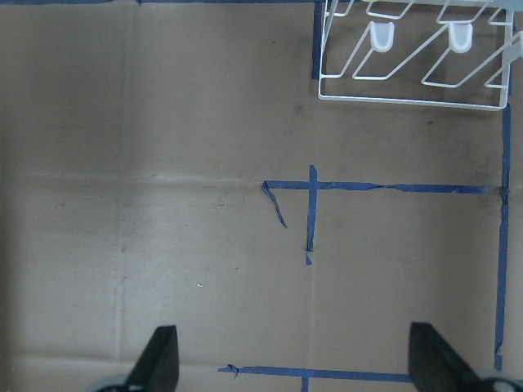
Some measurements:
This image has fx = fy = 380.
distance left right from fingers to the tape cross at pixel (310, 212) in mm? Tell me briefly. Roughly 48 millimeters right for the tape cross at pixel (310, 212).
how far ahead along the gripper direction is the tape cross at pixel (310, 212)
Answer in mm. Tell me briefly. Around 328 millimeters forward.
